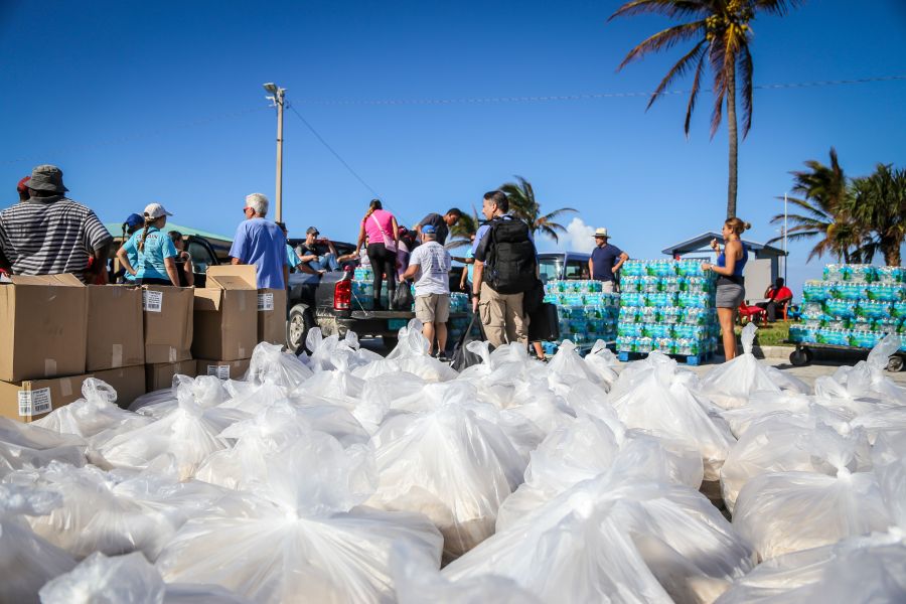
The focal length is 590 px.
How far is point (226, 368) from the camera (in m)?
3.90
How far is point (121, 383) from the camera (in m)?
3.36
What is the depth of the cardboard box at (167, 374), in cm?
357.4
